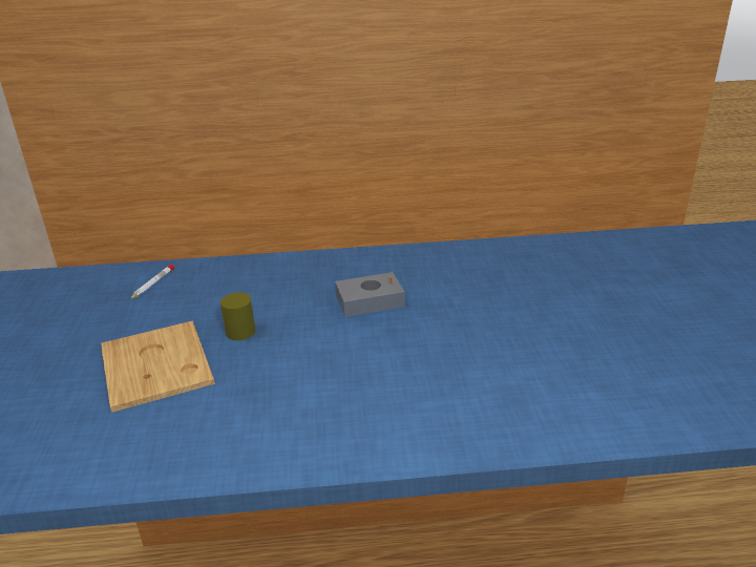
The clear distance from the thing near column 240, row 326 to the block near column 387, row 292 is 12 centimetres.
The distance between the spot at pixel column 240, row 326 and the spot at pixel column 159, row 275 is 22 centimetres.
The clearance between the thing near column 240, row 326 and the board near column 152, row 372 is 3 centimetres.
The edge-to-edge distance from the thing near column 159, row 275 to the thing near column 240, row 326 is 17 centimetres.
